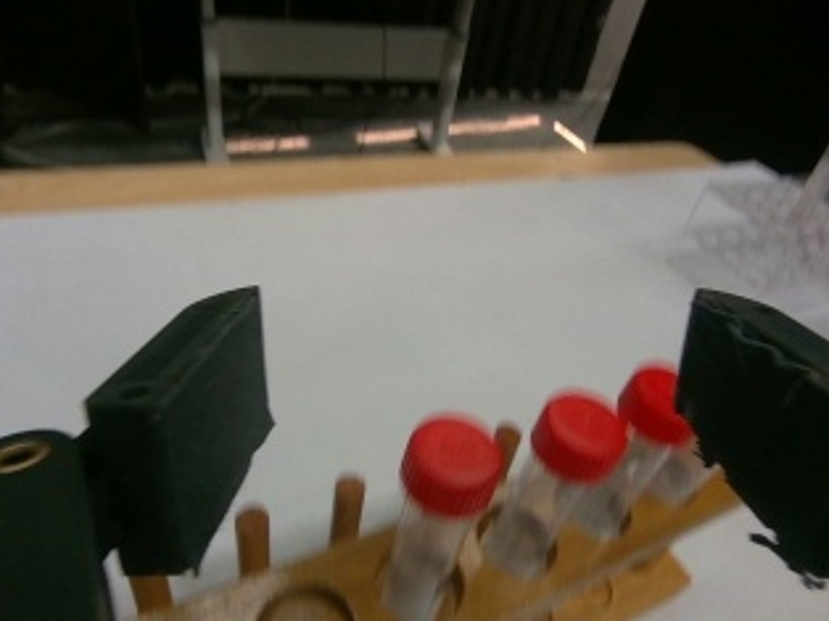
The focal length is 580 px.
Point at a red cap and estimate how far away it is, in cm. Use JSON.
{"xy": [452, 455], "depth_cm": 12.1}
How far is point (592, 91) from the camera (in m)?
2.85
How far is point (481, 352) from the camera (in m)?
0.35
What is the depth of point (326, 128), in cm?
203.0
